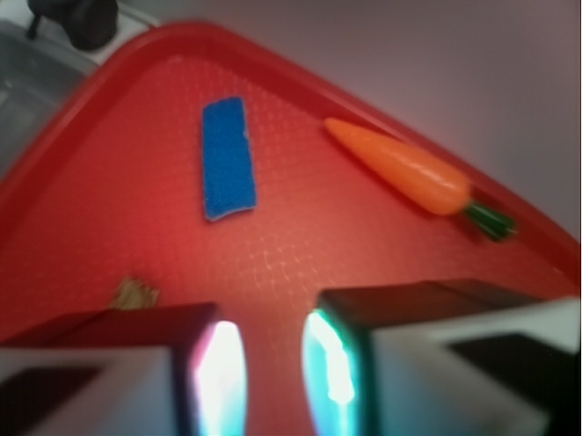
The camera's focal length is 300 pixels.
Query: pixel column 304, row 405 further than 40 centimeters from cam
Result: No
